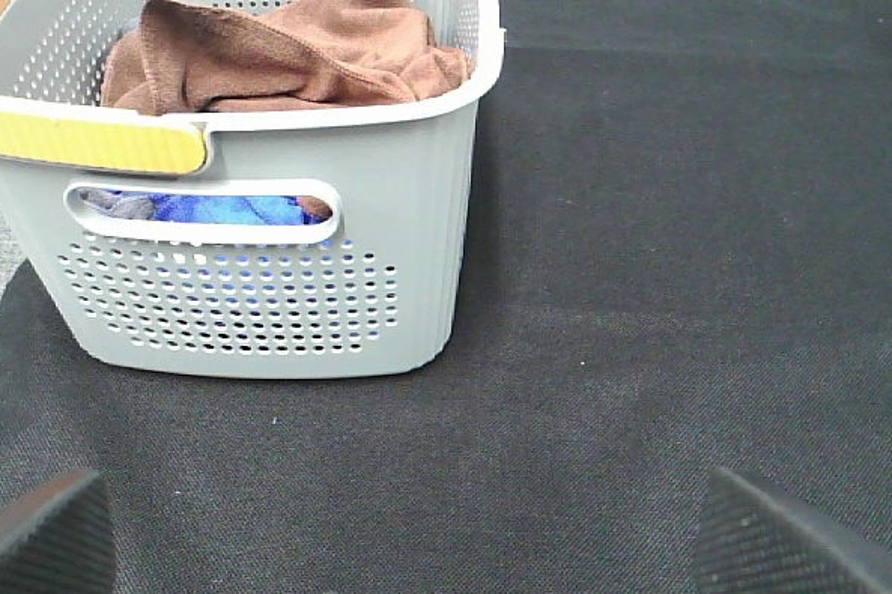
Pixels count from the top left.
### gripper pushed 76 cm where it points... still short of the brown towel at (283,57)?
No

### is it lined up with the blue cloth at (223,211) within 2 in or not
No

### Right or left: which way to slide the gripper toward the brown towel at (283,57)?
Left

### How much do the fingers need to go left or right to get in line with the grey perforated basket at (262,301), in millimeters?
Left by 70 mm

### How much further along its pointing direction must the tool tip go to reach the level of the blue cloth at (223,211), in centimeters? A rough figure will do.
27 cm

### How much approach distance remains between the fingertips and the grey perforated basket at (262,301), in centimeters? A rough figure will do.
26 cm

